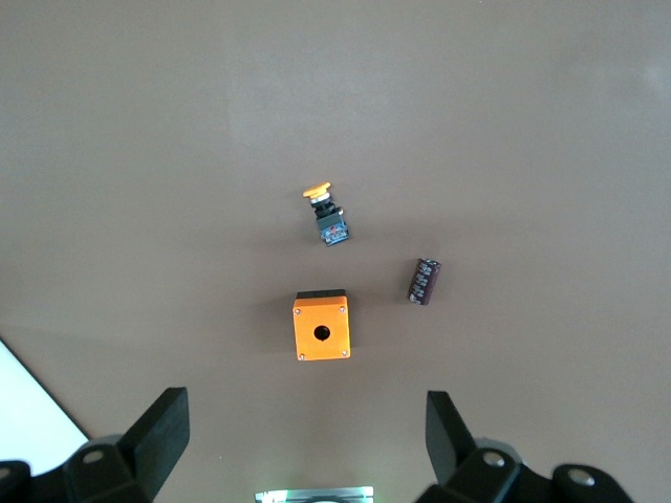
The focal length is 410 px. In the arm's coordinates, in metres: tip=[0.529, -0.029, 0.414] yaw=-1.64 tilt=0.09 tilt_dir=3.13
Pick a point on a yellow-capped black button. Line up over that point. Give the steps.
Yellow-capped black button: at (327, 215)
Spot straight below the gripper: (325, 238)
Offset right in the image ≈ 0.003 m
Offset up in the image ≈ 0.030 m
Image right, in the arm's axes = (cos(yaw), sin(yaw)) = (cos(-1.64), sin(-1.64)) = (-0.069, -0.998)
Image up, in the arm's axes = (-sin(yaw), cos(yaw)) = (0.998, -0.069)
Move = offset right × image right + offset up × image up = 0.003 × (-0.069, -0.998) + 0.030 × (0.998, -0.069) = (0.030, -0.005) m
New position = tip + move = (0.529, -0.029) + (0.030, -0.005) = (0.559, -0.034) m
Length of the move = √(0.030² + (-0.005)²) = 0.030 m
Lined up before the move (within 0.02 m)? 0.030 ≥ 0.02, so no
